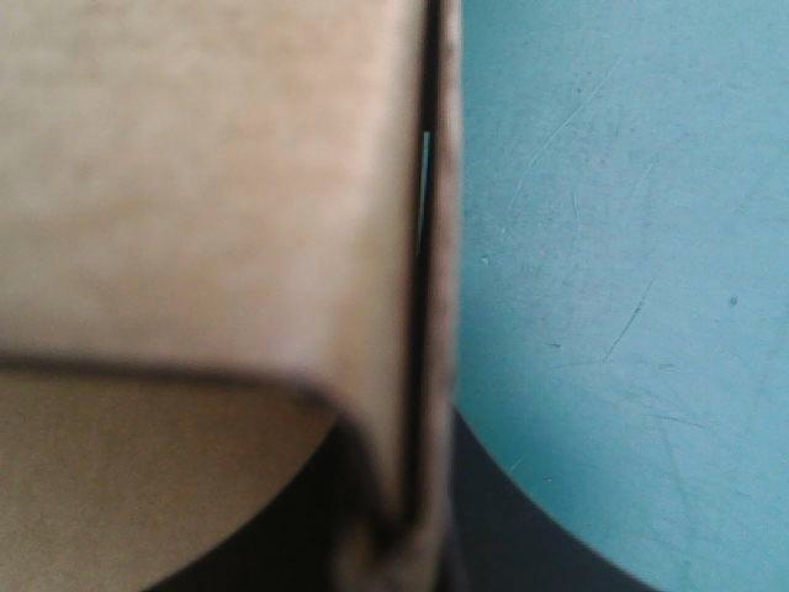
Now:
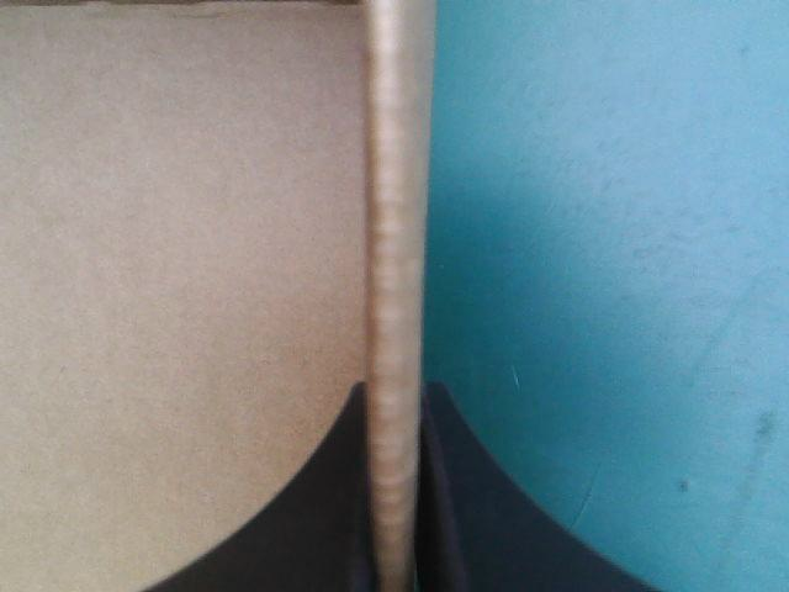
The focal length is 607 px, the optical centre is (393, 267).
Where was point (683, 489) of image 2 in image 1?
[731, 303]
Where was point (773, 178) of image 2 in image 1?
out of view
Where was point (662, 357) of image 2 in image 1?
[721, 182]
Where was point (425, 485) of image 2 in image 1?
on the gripper
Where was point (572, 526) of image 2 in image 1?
[618, 338]
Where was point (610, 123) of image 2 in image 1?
out of view
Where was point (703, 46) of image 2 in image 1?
out of view
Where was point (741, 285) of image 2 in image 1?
out of view
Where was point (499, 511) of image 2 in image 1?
on the gripper
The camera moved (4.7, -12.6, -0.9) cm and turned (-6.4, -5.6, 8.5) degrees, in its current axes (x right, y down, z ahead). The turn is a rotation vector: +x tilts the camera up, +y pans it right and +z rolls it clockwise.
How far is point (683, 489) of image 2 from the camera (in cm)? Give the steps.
Match in image 1: (731, 303)
Lens distortion: small
Corrected for the turn = (731, 303) rotated by (6.4, 5.6, -8.5) degrees = (812, 177)
Shift in y = 177 - 489 = -312 px
Pixels from centre = 177 - 267 = -90 px
Depth = (focal length × move down - pixels from centre × move ahead) / shift = (607 × (-12.6) - (-90) × (-0.9)) / (-312) = (-7648.2 - 81) / (-312) = -7729.2 / (-312) = 24.8 cm
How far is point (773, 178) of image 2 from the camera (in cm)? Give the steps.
Match in image 1: out of view, so can't triangulate
Estimated depth ≈ 24.7 cm
